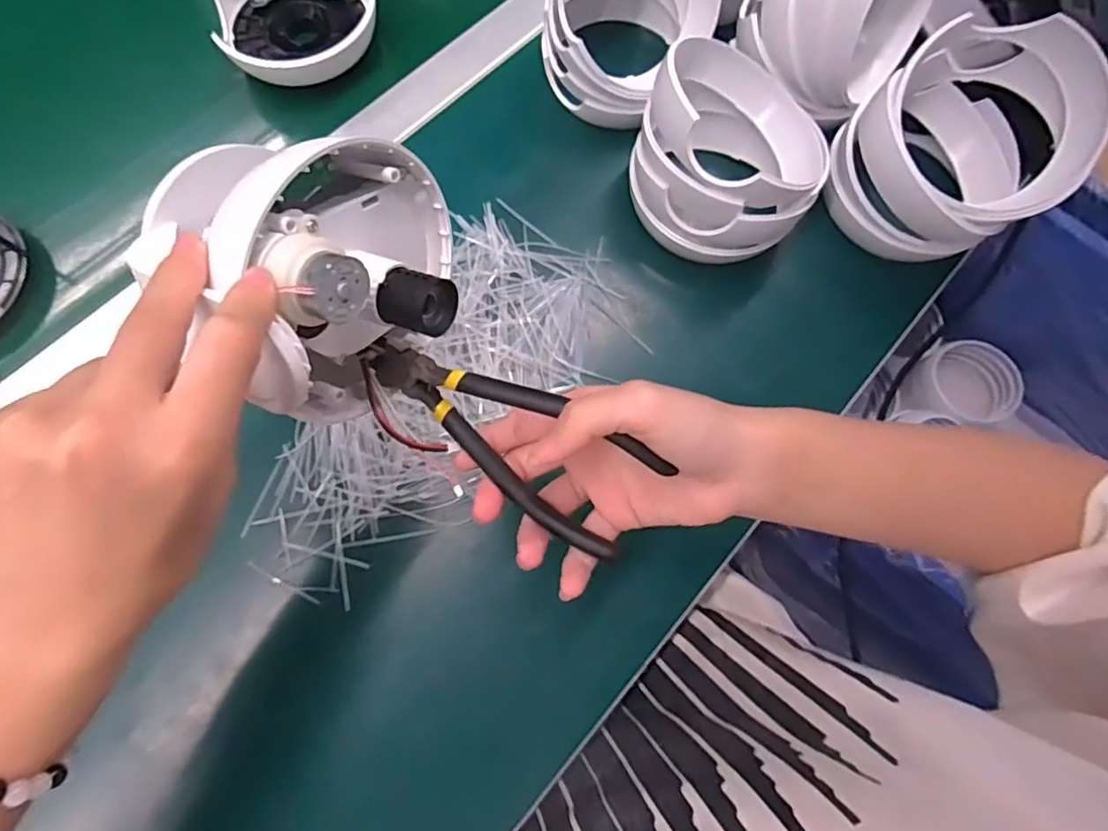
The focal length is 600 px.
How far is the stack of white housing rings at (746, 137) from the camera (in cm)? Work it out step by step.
Edge pixels: (711, 38), (711, 263)
Real size ≈ 14.1 cm
Apparent size = 263 − 38 = 225 px
Depth = focal length × real size ÷ apparent size = 600 × 14.1 ÷ 225 = 37.6 cm
